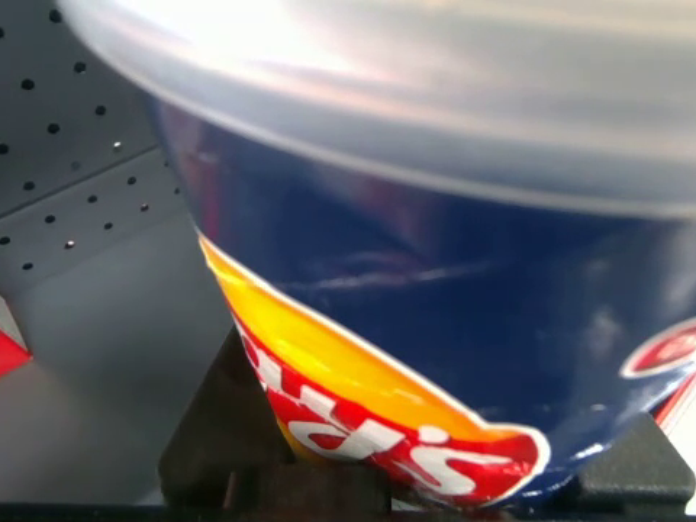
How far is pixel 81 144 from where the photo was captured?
23.8cm

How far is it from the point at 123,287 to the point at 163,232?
0.141 ft

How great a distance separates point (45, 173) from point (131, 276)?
69mm

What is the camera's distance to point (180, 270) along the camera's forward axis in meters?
0.280

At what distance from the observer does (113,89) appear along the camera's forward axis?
232 mm

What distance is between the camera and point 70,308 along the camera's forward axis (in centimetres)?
25.8

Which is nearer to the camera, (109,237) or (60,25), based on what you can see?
(60,25)

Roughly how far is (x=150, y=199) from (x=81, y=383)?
110mm

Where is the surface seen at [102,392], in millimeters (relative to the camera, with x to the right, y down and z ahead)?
(-120, 64, 233)

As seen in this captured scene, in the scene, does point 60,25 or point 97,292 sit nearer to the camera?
point 60,25

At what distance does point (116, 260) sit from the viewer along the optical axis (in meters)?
0.279

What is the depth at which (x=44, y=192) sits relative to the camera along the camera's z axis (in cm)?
23.9

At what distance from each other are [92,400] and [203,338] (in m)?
0.059

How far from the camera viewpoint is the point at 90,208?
262 mm

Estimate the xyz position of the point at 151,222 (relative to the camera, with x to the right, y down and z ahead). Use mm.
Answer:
(-121, -24, 295)

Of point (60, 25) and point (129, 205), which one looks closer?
point (60, 25)

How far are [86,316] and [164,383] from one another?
0.060 metres

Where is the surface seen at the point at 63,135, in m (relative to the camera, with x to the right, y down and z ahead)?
(-0.136, -0.060, 0.228)

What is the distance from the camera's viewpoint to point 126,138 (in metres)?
0.252

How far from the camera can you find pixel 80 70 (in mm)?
218

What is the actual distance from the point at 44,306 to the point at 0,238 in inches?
1.64
